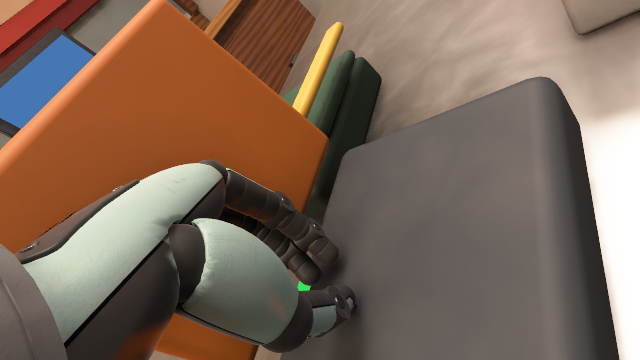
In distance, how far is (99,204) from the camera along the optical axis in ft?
0.23

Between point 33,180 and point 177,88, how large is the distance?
0.07m

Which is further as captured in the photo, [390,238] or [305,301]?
[390,238]

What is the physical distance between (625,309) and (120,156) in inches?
7.94

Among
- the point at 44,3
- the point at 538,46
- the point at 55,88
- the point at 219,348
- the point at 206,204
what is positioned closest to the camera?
the point at 206,204

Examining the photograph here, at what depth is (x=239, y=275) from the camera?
0.08 meters

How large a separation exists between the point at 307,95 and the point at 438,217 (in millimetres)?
145

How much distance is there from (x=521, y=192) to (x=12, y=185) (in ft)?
0.59

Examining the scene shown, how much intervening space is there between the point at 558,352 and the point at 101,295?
108 millimetres

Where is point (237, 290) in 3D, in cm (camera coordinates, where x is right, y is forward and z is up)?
(-2.0, 7.6, -2.6)

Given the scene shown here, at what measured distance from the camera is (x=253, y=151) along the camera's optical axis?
0.584 feet

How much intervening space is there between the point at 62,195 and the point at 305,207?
4.59 inches

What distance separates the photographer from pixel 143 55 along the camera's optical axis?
5.89 inches

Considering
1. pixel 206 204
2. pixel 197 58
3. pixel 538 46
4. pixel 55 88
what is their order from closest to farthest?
1. pixel 206 204
2. pixel 197 58
3. pixel 538 46
4. pixel 55 88

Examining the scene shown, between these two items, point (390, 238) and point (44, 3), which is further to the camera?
point (44, 3)

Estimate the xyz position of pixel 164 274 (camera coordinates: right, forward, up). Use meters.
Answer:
(-0.031, 0.064, -0.019)

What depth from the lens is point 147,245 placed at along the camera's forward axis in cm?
6.4

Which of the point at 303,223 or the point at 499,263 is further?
the point at 303,223

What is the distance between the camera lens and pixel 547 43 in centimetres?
20.3

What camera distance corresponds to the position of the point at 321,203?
0.25 meters

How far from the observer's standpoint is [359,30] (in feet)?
1.60

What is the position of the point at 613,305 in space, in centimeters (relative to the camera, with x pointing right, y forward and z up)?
(10.6, 11.5, -4.5)

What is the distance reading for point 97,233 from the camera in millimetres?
61
